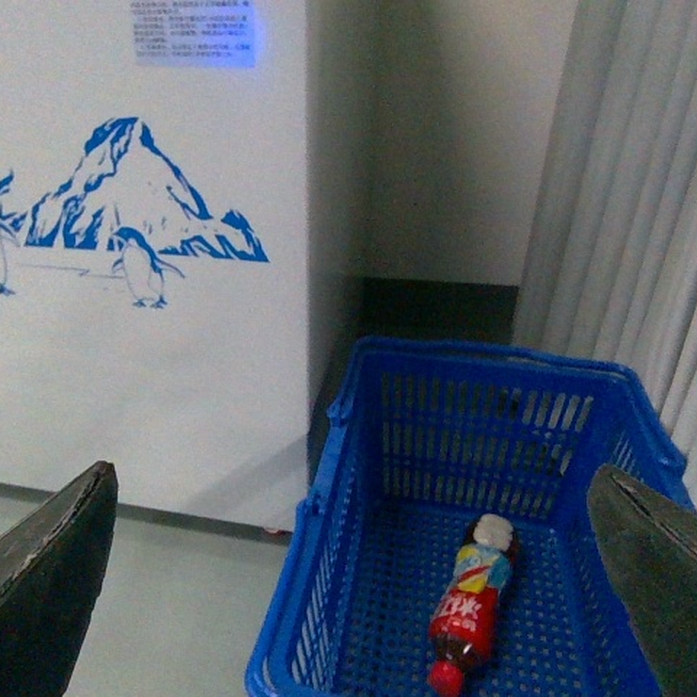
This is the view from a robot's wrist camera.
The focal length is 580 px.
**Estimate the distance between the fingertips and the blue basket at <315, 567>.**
36.6 cm.

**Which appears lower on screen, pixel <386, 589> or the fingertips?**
Pixel <386, 589>.

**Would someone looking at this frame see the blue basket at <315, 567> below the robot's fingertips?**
Yes.

